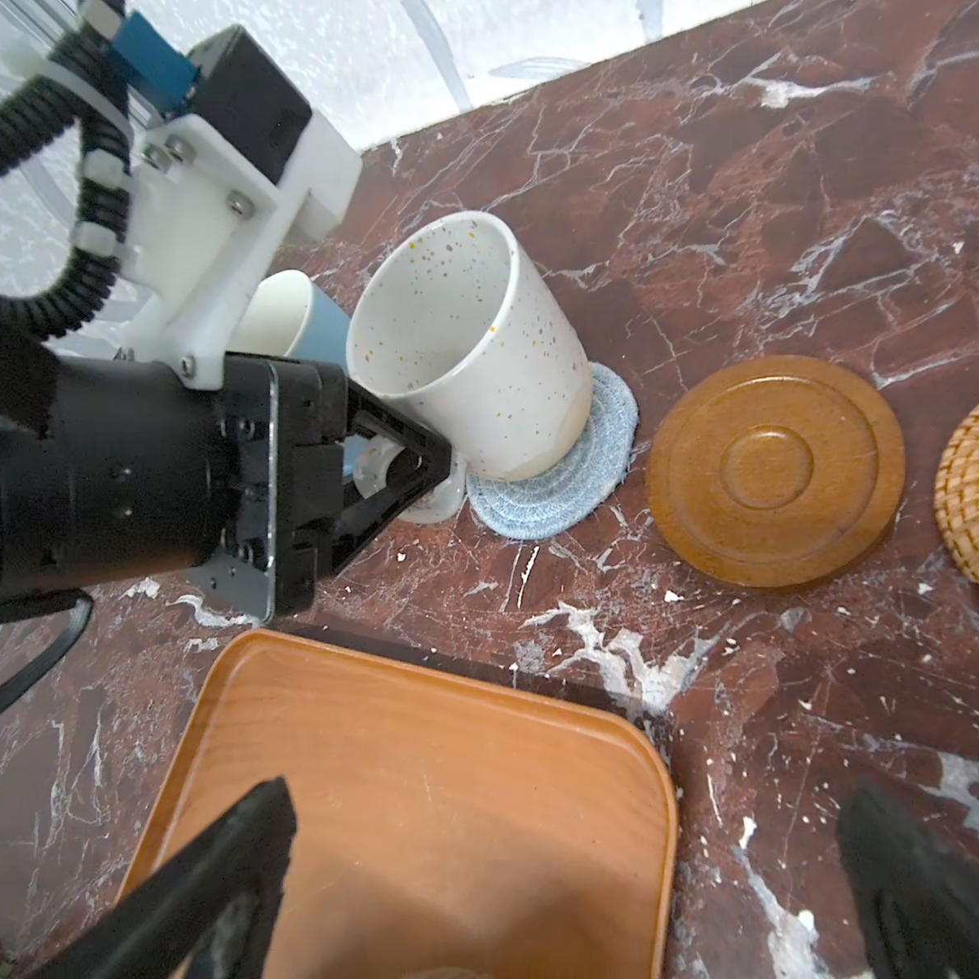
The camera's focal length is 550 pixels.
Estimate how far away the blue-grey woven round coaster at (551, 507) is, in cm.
29.3
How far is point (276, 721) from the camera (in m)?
0.328
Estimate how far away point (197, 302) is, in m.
0.155
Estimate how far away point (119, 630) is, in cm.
44.7
